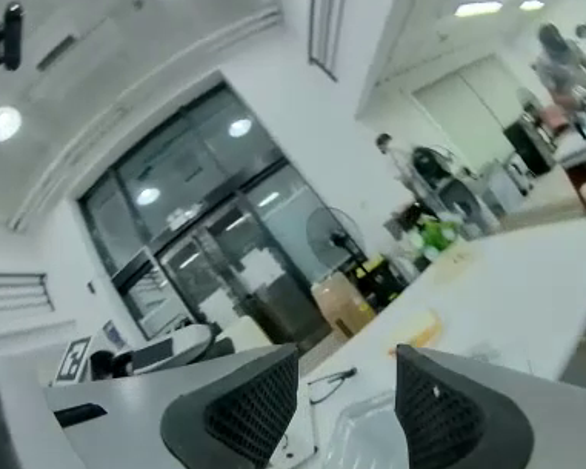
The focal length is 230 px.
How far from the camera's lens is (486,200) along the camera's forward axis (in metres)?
2.46

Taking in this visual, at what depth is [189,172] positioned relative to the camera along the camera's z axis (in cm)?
363.8

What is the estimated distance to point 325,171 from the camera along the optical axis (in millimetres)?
3172

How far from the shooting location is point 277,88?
3.35m

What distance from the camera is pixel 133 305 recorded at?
3.40m

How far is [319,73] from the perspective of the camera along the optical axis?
10.910 feet

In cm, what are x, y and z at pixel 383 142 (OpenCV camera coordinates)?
(86.5, -92.0, 207.5)

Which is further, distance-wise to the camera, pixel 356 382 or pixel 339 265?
pixel 339 265

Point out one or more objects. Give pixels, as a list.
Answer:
- tray [362, 459]

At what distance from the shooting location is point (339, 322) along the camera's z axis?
2.34 metres

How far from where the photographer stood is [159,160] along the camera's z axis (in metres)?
3.71

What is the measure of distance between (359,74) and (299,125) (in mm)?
1128

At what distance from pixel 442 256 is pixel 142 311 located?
4.14 meters

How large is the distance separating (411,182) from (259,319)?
267.1 cm

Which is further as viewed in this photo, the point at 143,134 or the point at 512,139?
the point at 143,134

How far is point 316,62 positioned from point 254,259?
3.22 m

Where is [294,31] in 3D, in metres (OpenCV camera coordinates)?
(-0.129, -3.421, 3.250)

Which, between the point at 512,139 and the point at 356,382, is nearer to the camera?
the point at 356,382
